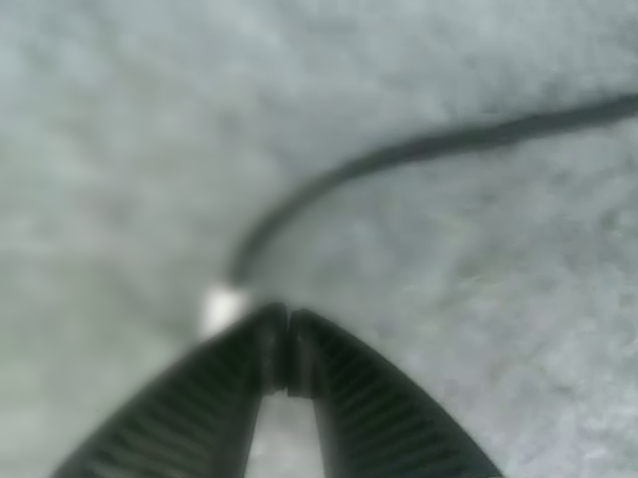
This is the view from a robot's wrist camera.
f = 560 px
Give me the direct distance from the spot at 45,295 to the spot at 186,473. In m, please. 0.077 meters
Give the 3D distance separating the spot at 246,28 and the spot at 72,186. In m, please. 0.052 meters
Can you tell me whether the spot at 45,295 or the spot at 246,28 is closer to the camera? the spot at 246,28
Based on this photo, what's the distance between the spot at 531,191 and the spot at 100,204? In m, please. 0.092 meters
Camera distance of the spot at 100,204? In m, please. 0.125 meters
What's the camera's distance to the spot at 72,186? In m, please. 0.123 meters
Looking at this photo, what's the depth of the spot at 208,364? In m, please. 0.106 meters
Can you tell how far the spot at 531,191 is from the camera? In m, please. 0.113 meters
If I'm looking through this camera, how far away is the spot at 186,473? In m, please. 0.082 meters
